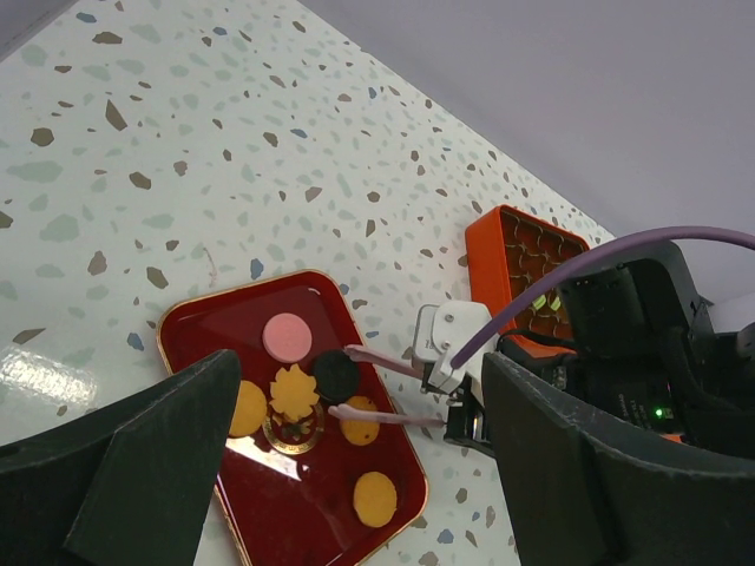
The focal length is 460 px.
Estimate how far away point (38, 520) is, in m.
0.062
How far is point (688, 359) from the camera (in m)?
0.244
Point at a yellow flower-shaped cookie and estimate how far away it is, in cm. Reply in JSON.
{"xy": [291, 389], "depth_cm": 37.8}
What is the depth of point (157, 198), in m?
0.397
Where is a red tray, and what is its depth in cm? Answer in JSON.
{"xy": [284, 494], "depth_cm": 35.6}
